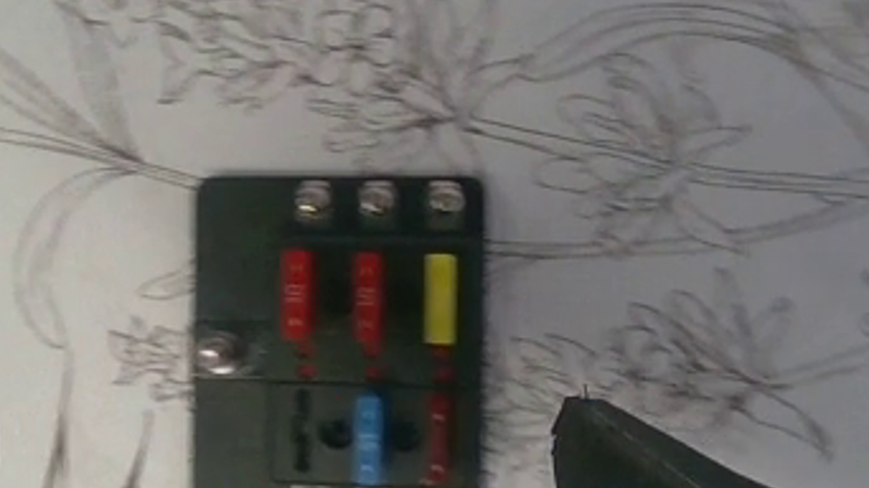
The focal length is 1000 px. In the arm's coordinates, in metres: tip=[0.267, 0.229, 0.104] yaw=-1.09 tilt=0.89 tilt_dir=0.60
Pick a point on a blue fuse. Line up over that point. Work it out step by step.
Blue fuse: pixel (367, 413)
Going straight down, the gripper lands at: (312, 378)
Error right in the picture ≈ 0.013 m
Error up in the picture ≈ -0.007 m
Picture right, in the arm's axes = (cos(yaw), sin(yaw)) = (cos(-1.09), sin(-1.09)) = (0.462, -0.887)
Picture up, in the arm's axes = (-sin(yaw), cos(yaw)) = (0.887, 0.462)
Move = error right * picture right + error up * picture up = 0.013 * (0.462, -0.887) + (-0.007) * (0.887, 0.462) = (0.000, -0.015) m
New position = tip + move = (0.267, 0.229) + (0.000, -0.015) = (0.267, 0.214) m
Length of the move = sqrt(0.000^2 + (-0.015)^2) = 0.015 m
Lined up before moving (within 0.02 m)? 0.015 < 0.02, so yes
